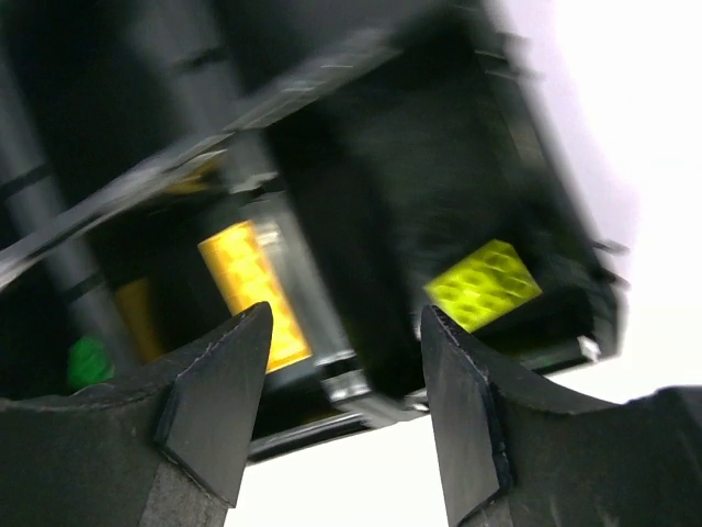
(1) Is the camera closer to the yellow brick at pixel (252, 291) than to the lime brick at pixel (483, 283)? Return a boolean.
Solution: False
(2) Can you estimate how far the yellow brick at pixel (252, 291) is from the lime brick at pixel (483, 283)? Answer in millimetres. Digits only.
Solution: 143
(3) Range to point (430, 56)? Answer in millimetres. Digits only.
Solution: 191
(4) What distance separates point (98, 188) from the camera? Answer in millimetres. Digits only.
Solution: 250
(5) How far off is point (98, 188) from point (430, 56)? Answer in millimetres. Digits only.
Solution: 200
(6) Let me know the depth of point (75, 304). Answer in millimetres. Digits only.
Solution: 237
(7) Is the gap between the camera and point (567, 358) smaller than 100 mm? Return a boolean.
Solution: False
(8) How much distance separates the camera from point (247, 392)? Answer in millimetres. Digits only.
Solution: 121
